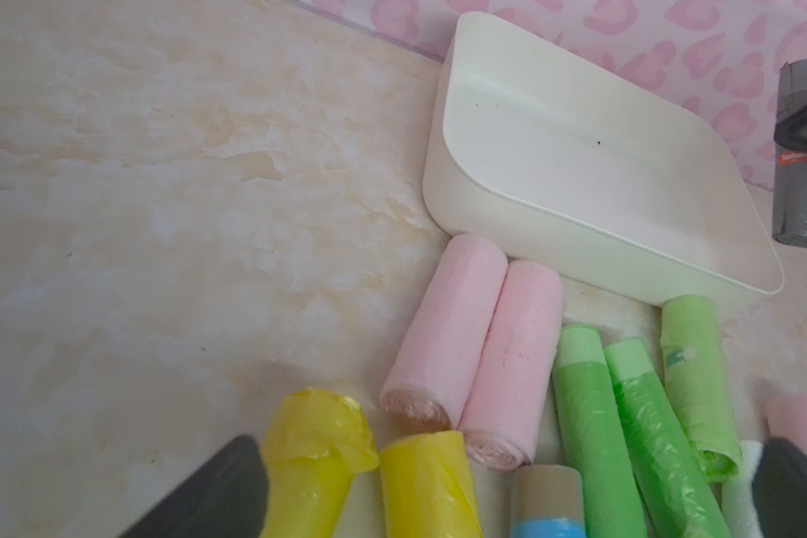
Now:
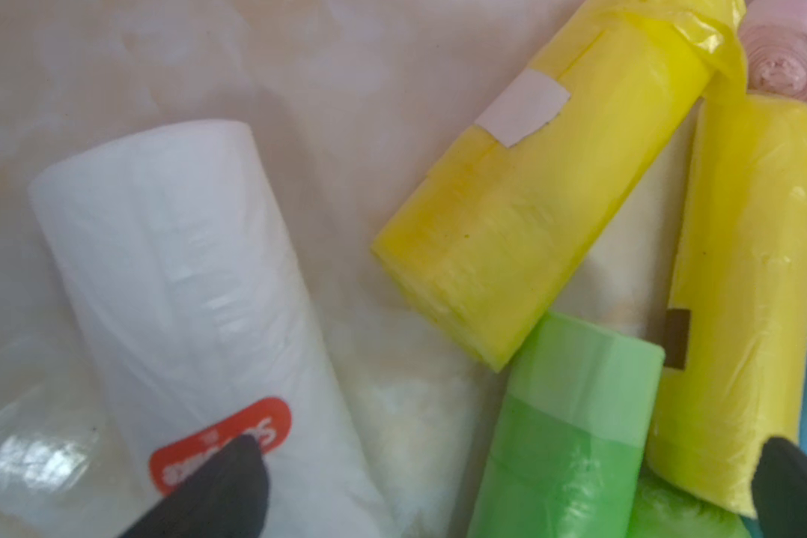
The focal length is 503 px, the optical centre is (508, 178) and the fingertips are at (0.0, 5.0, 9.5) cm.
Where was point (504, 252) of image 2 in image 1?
out of view
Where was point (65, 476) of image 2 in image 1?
out of view
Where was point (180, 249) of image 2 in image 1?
out of view
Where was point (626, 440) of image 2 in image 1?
out of view
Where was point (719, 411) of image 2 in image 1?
out of view
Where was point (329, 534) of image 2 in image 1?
out of view
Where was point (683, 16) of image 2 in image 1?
[308, 446]
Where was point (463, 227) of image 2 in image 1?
out of view
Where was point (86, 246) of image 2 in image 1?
out of view
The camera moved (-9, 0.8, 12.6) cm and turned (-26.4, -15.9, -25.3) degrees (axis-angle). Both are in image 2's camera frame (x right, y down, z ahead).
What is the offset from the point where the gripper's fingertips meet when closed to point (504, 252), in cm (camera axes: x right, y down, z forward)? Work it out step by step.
Match in image 1: out of view, so can't triangulate
Depth ~ 12.7 cm
Right of the camera ~ -0.1 cm
Down from the camera ~ 1.7 cm
Offset = (right, down, depth) - fingertips = (-0.1, 1.7, 12.7) - (0.0, 5.0, 9.5) = (-0.1, -3.3, 3.2) cm
Between the fingers? no
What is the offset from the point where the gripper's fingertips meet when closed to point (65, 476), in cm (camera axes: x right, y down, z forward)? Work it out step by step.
Match in image 1: out of view, so can't triangulate
Depth ~ 12.3 cm
Right of the camera ~ -10.9 cm
Down from the camera ~ 6.8 cm
Offset = (right, down, depth) - fingertips = (-10.9, 6.8, 12.3) - (0.0, 5.0, 9.5) = (-10.9, 1.8, 2.8) cm
Between the fingers? no
